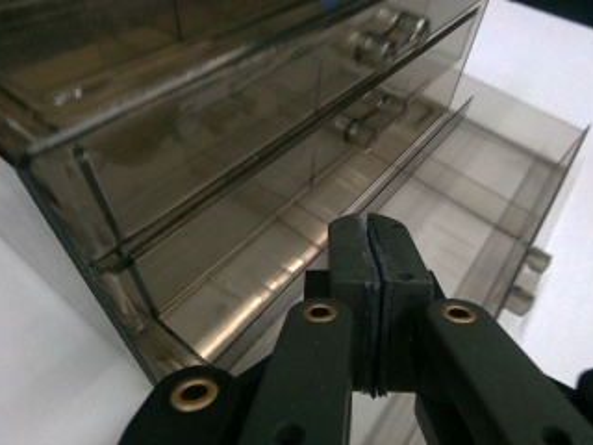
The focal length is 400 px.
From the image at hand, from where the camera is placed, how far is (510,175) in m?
0.222

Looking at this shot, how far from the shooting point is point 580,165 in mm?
232

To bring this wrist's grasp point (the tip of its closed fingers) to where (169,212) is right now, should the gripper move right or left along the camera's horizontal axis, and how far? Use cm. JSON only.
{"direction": "left", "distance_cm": 4.9}

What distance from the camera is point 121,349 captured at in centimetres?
15.0

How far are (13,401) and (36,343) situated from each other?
0.77 inches

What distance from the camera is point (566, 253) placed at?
18.8 centimetres

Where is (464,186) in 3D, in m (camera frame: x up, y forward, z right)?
(0.020, 0.212, 0.092)

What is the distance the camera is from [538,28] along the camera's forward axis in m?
0.354

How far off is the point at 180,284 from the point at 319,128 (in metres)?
0.066

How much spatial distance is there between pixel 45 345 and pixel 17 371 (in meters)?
0.011

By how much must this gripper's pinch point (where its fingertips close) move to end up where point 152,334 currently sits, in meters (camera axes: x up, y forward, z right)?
(-0.025, 0.007, -0.060)

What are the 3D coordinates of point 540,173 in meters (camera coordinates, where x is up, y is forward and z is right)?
(0.029, 0.225, 0.143)

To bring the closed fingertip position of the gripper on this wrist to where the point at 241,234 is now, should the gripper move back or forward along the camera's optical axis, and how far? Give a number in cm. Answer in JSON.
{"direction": "forward", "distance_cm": 1.9}

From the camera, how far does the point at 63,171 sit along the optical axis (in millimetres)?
72

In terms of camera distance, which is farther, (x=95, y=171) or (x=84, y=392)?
(x=84, y=392)

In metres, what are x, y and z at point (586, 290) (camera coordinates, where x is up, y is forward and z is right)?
(-0.031, 0.175, 0.134)

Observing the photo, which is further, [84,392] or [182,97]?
[84,392]

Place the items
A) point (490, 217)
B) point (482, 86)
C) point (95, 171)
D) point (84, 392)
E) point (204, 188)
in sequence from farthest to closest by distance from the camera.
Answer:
1. point (482, 86)
2. point (490, 217)
3. point (84, 392)
4. point (204, 188)
5. point (95, 171)

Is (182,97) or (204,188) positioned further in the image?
(204,188)

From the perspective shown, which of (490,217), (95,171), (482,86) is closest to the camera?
(95,171)

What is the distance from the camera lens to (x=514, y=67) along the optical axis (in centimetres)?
30.4

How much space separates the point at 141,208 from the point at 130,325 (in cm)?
3.6

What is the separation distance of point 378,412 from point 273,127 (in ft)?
0.336

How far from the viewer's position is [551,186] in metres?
0.195

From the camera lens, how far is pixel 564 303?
17.0cm

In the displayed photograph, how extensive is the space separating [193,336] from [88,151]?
9.7 centimetres

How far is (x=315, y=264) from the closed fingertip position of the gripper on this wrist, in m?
0.065
